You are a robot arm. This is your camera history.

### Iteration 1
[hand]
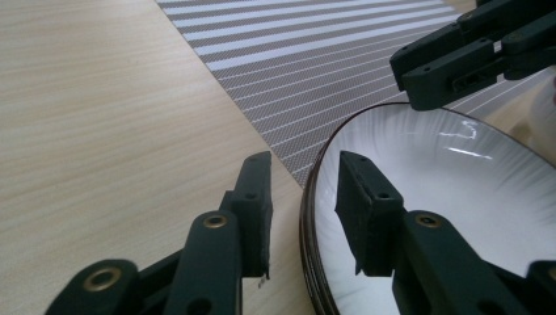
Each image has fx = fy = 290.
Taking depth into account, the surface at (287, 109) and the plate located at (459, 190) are 5.5 in apart.

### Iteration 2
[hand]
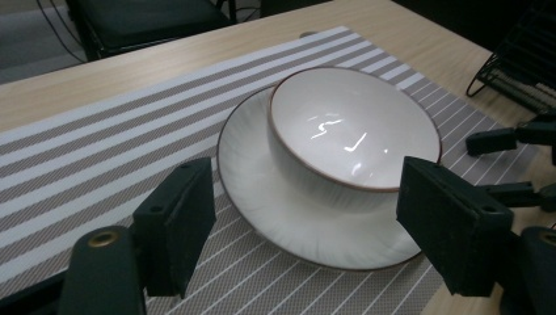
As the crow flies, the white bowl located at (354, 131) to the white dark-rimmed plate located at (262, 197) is 3.5 in.
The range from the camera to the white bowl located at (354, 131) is 8.9 in.

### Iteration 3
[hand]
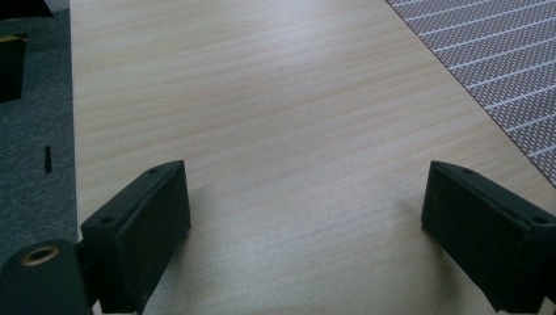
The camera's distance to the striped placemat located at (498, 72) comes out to 5.4 in.
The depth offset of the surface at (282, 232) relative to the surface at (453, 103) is -1.1 in.
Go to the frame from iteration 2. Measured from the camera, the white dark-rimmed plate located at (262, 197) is 8.6 in away.

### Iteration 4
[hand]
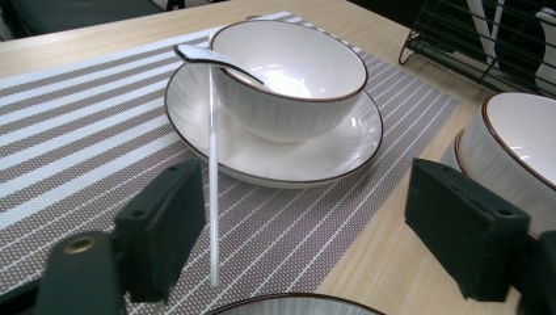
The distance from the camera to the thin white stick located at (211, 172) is 6.6 in.
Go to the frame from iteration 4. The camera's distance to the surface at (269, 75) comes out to 9.7 in.
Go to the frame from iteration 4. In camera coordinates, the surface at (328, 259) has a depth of 7.3 in.
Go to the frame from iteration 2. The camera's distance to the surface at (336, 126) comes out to 9.0 in.
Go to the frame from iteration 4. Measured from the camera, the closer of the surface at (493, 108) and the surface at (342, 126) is the surface at (493, 108).
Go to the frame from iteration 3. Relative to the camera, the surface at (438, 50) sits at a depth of 5.7 in.
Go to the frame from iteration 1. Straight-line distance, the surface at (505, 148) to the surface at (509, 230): 2.2 in.
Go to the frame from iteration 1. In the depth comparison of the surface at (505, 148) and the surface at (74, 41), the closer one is the surface at (505, 148).
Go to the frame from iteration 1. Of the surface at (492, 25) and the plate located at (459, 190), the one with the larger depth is the plate located at (459, 190).
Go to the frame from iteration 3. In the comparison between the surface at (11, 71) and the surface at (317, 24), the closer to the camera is the surface at (317, 24).
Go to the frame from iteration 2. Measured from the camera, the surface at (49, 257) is 7.0 in away.
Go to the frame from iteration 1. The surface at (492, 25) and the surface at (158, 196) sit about 8.5 in from each other.
